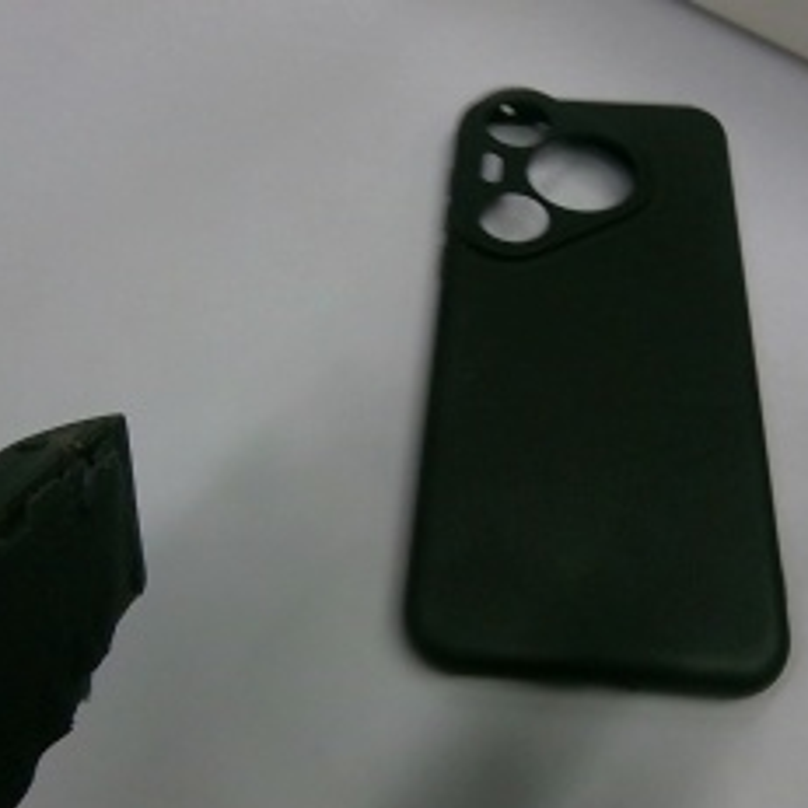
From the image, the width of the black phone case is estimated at 7.5 centimetres.
